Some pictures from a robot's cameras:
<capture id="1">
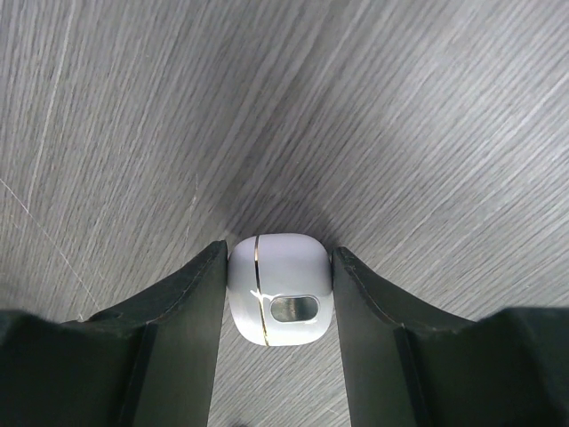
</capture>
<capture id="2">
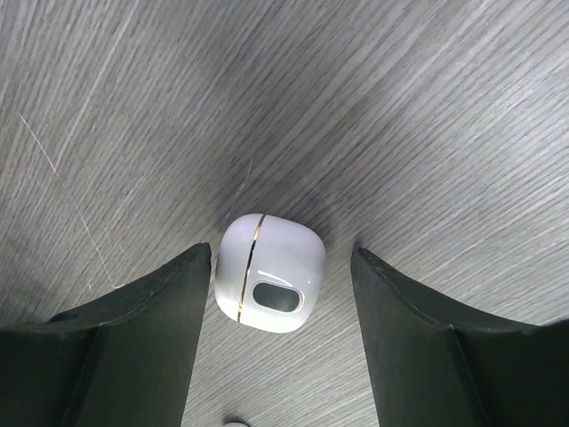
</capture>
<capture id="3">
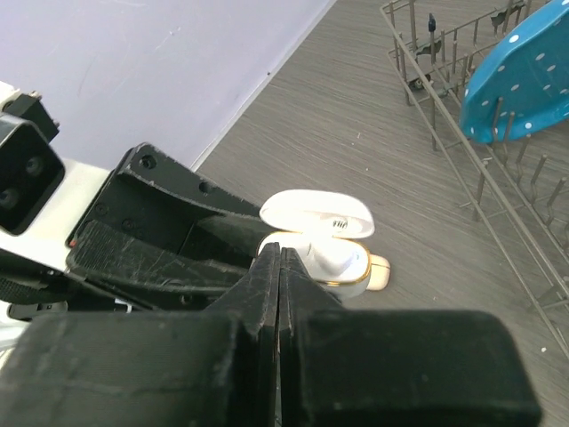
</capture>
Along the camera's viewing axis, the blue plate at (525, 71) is 33 centimeters out.
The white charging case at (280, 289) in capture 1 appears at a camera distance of 14 centimeters.
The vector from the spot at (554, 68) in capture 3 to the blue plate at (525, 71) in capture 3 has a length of 4 centimeters.
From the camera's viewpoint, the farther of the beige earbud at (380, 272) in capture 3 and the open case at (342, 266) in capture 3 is the beige earbud.
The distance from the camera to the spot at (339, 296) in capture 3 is 16 centimeters.
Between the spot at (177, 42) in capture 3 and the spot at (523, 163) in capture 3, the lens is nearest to the spot at (523, 163) in capture 3.
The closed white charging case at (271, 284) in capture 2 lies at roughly 14 centimeters from the camera.
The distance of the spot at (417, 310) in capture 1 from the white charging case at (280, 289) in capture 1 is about 7 centimeters.
